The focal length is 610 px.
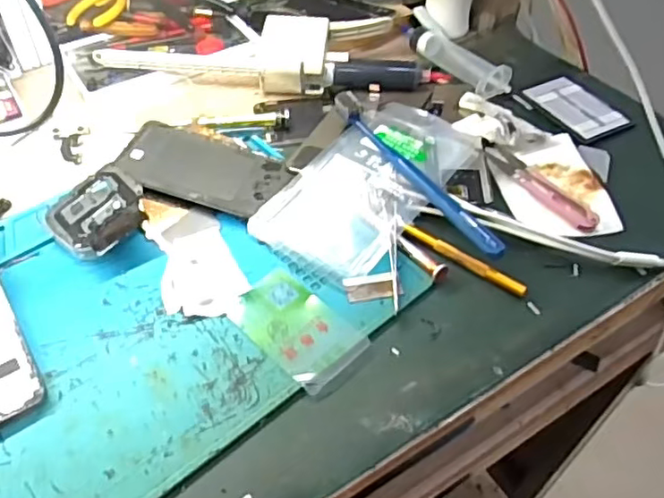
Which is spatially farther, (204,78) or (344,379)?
(204,78)

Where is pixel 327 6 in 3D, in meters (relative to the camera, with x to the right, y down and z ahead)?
(-0.006, -0.279, 0.688)

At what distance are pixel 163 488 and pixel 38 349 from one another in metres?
0.126

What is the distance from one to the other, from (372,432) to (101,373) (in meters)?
0.169

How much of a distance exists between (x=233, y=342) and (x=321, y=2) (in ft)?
1.502

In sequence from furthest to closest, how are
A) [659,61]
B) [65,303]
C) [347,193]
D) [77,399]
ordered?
[659,61], [347,193], [65,303], [77,399]

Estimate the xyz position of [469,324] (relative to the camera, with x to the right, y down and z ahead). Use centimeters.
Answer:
(9.0, 4.9, 41.5)

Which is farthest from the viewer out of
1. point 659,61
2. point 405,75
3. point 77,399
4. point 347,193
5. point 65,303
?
point 659,61

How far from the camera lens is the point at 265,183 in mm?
477

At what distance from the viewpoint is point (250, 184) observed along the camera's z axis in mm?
474

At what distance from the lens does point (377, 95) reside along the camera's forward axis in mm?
531

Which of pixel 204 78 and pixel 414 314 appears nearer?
pixel 414 314

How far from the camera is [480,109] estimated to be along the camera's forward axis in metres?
0.532

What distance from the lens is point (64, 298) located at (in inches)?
16.08

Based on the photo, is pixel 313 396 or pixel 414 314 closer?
pixel 313 396

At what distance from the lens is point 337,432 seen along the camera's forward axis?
36.1 cm

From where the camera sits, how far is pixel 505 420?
524mm

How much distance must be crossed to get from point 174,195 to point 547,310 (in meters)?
0.278

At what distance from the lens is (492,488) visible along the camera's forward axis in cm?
111.6

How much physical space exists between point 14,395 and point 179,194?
7.08 inches

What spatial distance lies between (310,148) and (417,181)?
0.093 metres

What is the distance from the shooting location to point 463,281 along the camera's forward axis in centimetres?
43.3

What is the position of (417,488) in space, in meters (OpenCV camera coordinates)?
(0.065, 0.185, 0.492)
